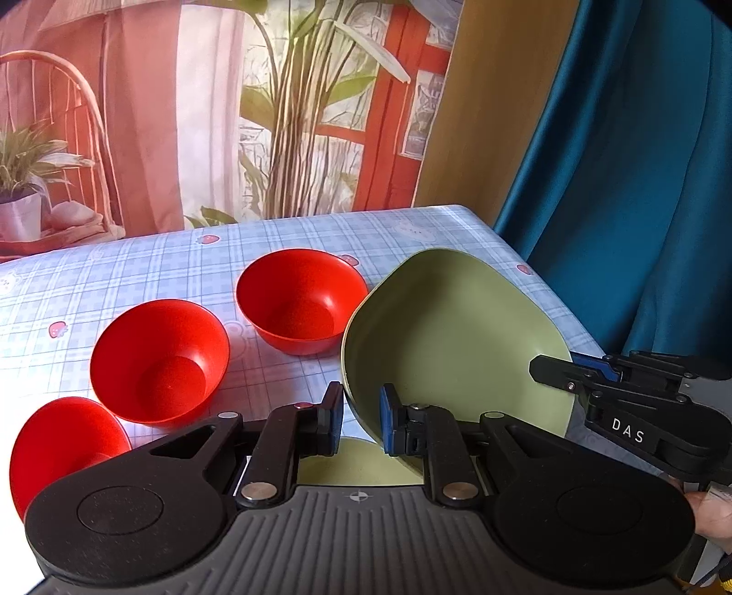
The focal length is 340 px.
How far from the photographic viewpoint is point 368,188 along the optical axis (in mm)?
502

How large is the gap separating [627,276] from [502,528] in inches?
17.30

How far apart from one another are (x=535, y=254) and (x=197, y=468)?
1.916 ft

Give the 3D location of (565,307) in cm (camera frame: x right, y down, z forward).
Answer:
(27.7, -0.1, 40.1)

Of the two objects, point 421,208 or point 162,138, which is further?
point 421,208

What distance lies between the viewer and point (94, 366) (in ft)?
0.607

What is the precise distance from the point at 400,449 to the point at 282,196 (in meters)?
0.456

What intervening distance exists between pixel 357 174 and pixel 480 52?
0.916 ft

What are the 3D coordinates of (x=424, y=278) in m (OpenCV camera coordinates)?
(0.043, -0.020, 0.222)

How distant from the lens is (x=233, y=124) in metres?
0.383

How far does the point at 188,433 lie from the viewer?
3.05 inches

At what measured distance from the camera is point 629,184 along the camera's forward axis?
12.84 inches

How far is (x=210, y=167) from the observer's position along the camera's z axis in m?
0.416

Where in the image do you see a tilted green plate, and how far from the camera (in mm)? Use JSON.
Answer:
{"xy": [458, 339], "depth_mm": 216}

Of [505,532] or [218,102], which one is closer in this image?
[505,532]

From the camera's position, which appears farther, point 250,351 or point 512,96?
point 512,96

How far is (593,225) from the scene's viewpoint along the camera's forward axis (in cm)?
38.0

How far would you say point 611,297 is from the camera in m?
0.365
